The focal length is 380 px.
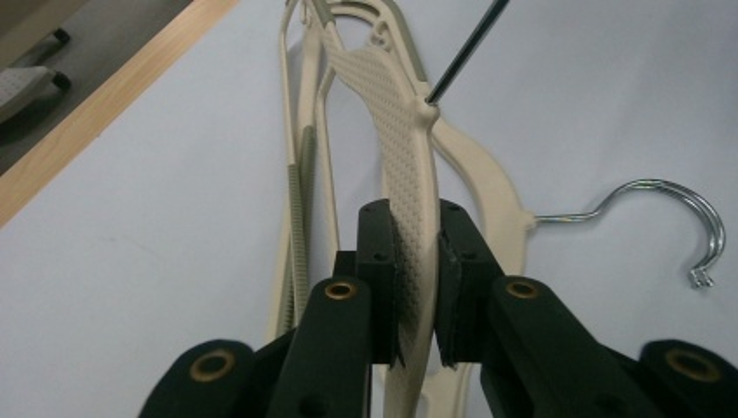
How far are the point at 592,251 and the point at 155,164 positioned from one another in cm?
28.1

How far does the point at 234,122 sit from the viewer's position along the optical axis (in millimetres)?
273

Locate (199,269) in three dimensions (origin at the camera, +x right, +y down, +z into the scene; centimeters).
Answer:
(-10.1, 3.5, 22.2)

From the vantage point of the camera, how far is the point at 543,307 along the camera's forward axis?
0.066 meters

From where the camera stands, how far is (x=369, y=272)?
0.078 metres

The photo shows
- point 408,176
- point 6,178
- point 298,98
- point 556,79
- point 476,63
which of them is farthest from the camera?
point 6,178

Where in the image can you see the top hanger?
(402, 148)

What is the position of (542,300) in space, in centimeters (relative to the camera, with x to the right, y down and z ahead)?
(3.1, 1.6, 6.8)

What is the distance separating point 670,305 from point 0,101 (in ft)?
6.214

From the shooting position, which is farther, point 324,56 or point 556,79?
point 324,56

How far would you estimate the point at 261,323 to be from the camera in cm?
19.8

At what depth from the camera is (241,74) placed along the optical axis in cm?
29.7

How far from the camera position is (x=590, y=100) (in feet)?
0.701

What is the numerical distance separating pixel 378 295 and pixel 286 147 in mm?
189

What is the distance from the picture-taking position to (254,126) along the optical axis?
0.266 meters

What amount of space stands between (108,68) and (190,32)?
1413mm

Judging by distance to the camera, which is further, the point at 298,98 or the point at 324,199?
the point at 298,98

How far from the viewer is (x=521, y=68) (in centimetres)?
23.5
